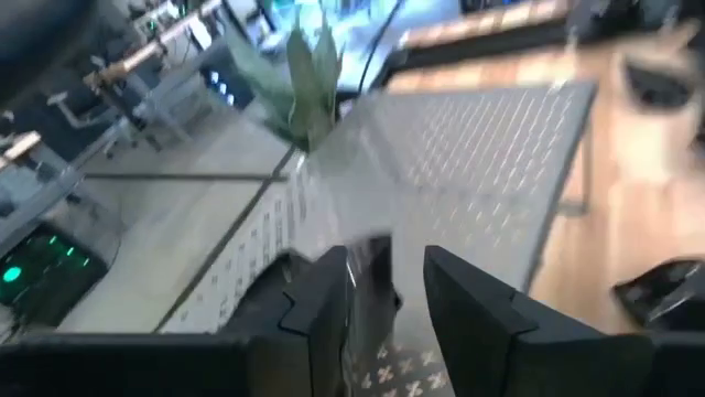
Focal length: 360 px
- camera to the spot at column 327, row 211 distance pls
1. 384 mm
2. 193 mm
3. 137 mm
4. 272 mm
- 4.
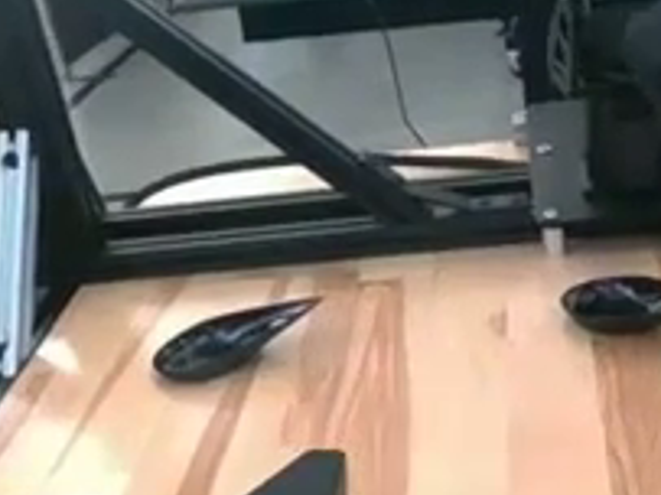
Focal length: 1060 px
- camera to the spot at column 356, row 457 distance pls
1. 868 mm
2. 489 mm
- 2.
